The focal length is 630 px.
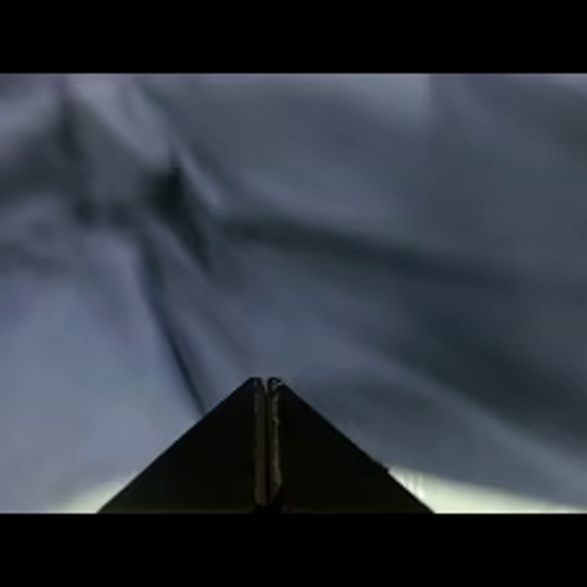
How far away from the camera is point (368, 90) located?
0.949 ft

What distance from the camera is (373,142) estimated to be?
0.964 feet

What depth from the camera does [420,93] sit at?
0.312m
